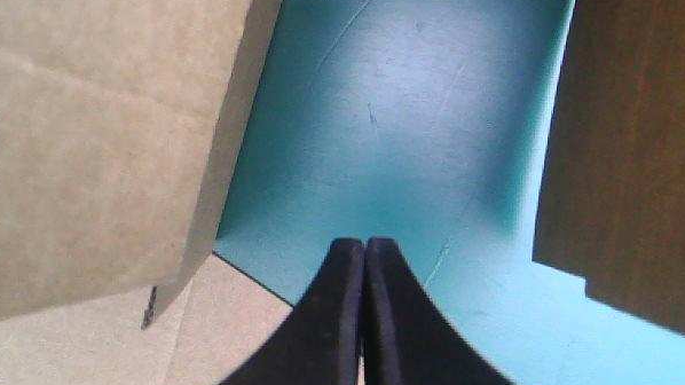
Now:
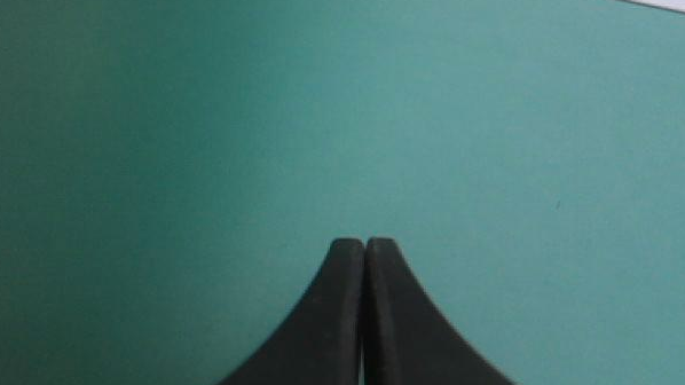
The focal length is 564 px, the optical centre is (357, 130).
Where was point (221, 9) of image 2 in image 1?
out of view
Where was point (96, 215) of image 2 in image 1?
out of view
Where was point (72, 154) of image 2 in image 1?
out of view
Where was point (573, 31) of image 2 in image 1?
out of view
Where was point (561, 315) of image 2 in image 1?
out of view
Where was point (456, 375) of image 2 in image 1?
on the gripper
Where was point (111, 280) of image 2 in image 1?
out of view
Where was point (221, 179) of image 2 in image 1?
out of view
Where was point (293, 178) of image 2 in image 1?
out of view
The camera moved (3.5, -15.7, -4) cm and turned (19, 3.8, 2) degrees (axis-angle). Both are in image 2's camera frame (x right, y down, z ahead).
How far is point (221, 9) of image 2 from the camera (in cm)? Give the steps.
In image 1: out of view, so can't triangulate
Depth ≈ 35.2 cm
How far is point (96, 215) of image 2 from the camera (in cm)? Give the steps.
In image 1: out of view, so can't triangulate
Depth ≈ 30.2 cm
